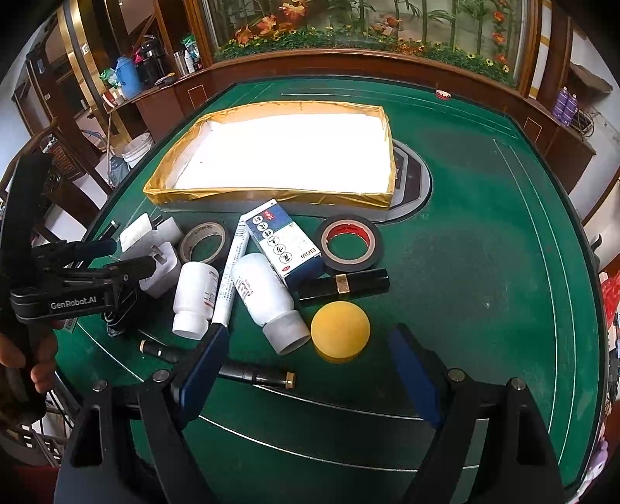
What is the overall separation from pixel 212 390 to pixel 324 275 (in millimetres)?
136

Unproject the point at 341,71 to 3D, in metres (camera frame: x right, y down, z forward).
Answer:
(0.163, -0.953, 0.913)

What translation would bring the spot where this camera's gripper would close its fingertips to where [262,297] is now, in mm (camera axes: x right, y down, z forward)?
(-35, -10, 38)

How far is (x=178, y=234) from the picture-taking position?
0.769 ft

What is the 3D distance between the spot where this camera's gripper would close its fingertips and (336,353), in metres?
0.03

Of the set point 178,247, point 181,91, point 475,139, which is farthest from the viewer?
point 181,91

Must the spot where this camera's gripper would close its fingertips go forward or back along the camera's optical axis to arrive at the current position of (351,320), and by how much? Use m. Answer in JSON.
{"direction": "forward", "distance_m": 0.023}

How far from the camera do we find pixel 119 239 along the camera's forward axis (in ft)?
0.86

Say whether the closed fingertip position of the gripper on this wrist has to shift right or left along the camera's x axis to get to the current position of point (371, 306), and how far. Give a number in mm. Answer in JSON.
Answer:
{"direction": "right", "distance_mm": 50}

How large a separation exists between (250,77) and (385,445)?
59.91 inches

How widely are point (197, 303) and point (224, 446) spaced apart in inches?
4.71

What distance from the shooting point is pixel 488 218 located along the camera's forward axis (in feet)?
0.73

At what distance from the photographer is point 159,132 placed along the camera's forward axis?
1.27 m

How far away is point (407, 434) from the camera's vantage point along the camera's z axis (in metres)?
0.13

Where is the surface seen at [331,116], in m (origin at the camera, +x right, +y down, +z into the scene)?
(0.033, -0.209, 0.301)

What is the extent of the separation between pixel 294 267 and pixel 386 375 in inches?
4.27

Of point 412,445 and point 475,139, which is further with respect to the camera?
point 475,139

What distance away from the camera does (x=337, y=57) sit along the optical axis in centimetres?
84.6

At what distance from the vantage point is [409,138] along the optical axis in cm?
31.1

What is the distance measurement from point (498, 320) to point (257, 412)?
0.733 ft

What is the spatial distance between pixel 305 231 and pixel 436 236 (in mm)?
134

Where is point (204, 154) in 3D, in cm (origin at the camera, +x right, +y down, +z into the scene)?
(-16.3, -16.4, 31.8)

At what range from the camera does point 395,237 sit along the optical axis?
22.1cm

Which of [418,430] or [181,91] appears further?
[181,91]

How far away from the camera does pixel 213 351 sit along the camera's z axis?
8.6 centimetres

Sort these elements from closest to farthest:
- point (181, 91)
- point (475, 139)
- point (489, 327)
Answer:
1. point (489, 327)
2. point (475, 139)
3. point (181, 91)

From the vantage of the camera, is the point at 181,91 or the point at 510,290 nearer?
the point at 510,290
